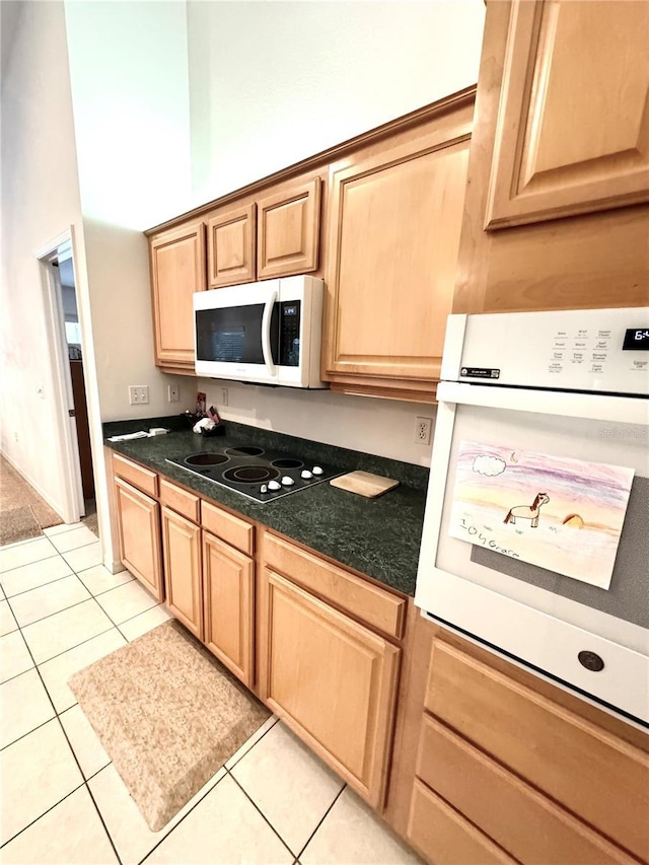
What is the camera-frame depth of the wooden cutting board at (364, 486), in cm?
148.4
